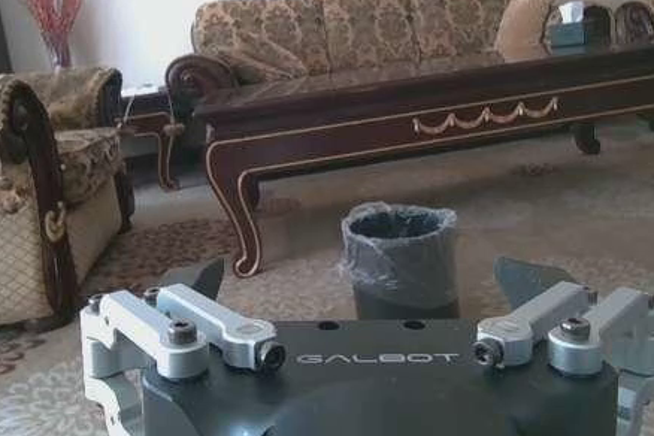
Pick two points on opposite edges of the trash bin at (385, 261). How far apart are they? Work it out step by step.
Physical span: about 21.3 cm
Endpoints: (344, 262), (453, 260)
Span in pixels = sqrt((453 - 344)^2 + (262 - 260)^2) = 109 px
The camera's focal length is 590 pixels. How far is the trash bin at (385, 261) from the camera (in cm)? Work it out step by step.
Distance = focal length * physical span / span in pixels = 590 * 21.3 / 109 = 115.3 cm
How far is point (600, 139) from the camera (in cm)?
285.0
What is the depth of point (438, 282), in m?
1.131
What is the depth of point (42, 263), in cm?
147.5
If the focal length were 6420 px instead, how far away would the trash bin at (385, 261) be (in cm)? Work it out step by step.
Distance = focal length * physical span / span in pixels = 6420 * 21.3 / 109 = 1254.6 cm
